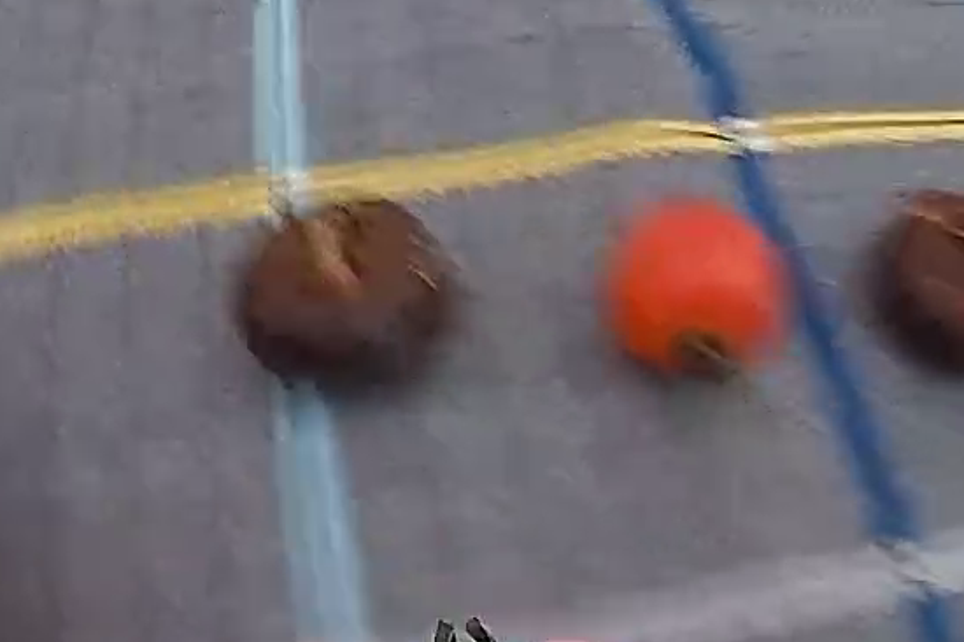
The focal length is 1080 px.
From the camera's view, does the orange-red fruit at (x=698, y=295) sit to the right or to the left of the dark fruit at (x=347, y=295)?
right

Is the width of the dark fruit at (x=347, y=295) larger than 7 centimetres? True or false?
False.

Is the orange-red fruit at (x=698, y=295) narrow enough for the robot's fingers, which open to 2 centimetres? True or false?
False.

